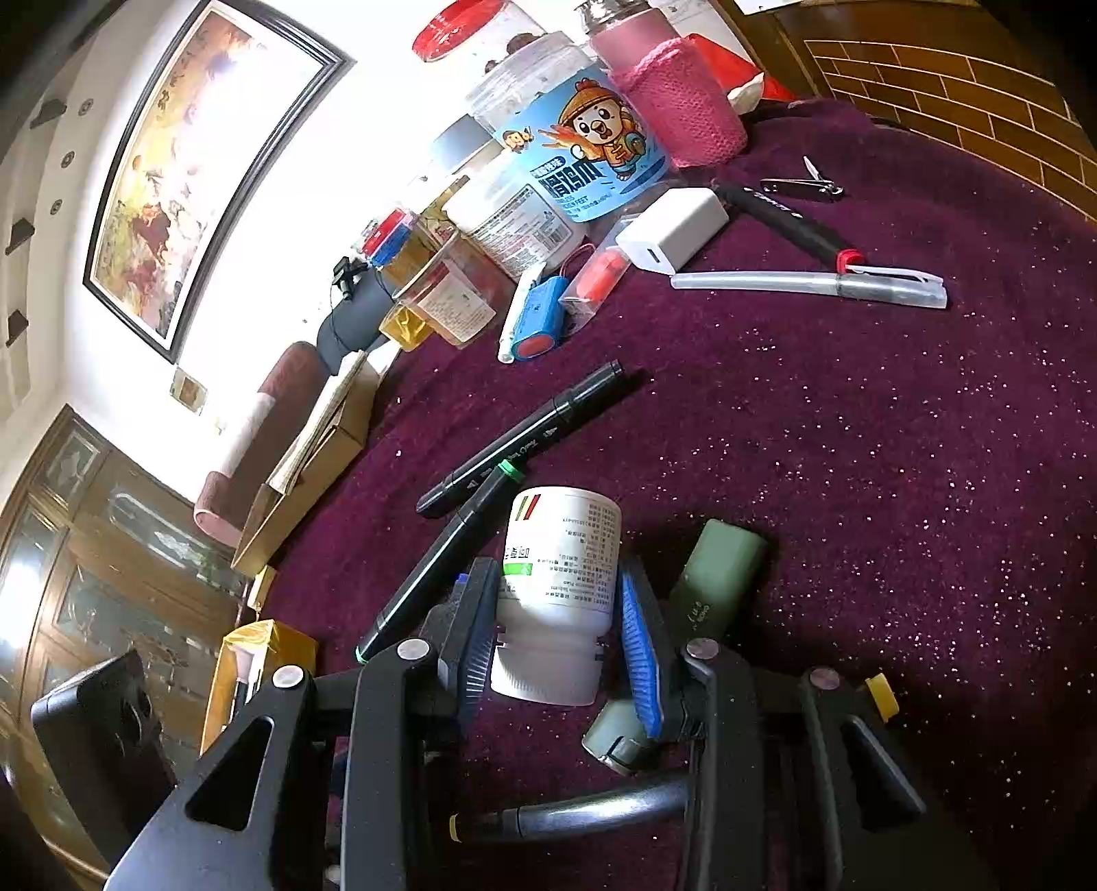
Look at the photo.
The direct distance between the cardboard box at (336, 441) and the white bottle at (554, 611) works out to 36.5 centimeters.
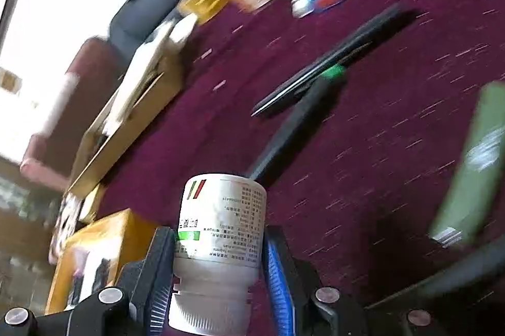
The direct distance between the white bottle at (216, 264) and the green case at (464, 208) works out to 10.3 centimeters.
